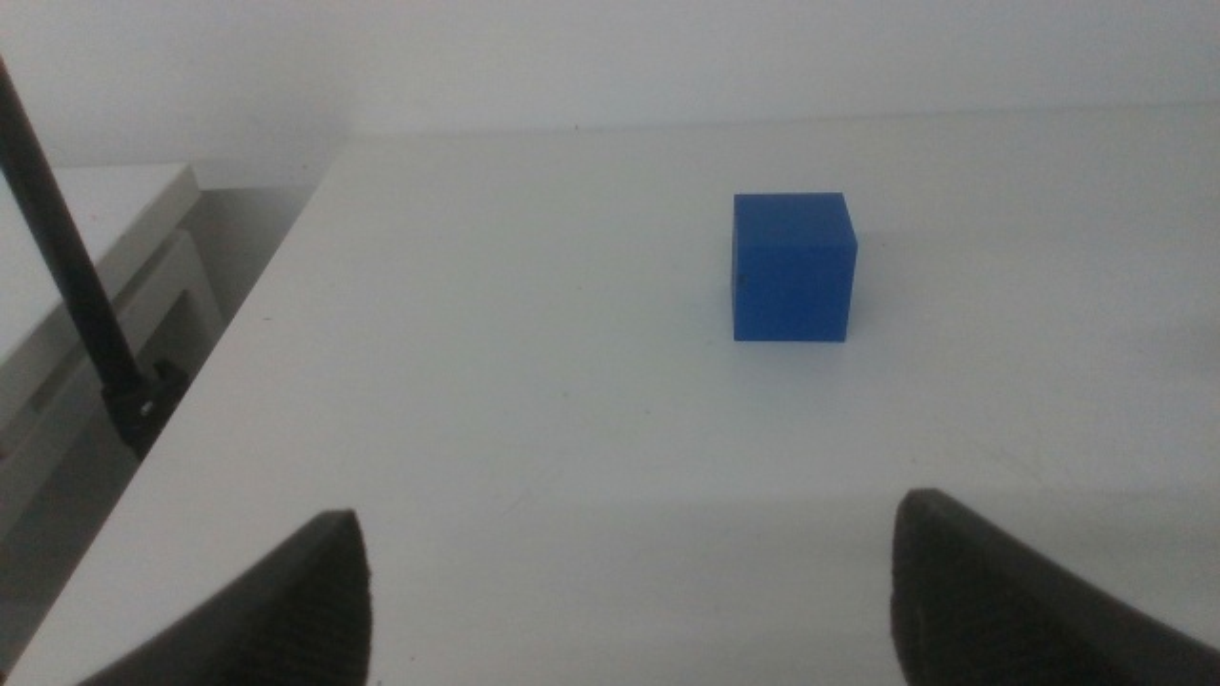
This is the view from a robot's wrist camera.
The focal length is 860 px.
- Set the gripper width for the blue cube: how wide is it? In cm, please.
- about 4.9 cm
